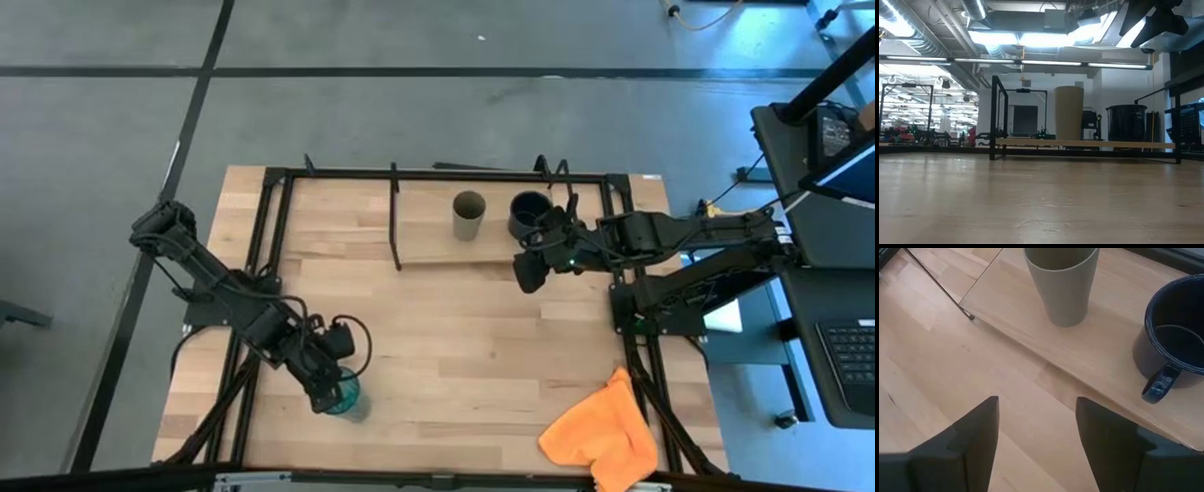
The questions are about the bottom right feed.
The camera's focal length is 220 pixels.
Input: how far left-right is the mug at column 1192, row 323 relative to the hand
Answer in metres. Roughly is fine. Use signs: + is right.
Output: 0.20
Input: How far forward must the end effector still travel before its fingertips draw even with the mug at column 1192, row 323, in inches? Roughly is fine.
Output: 7
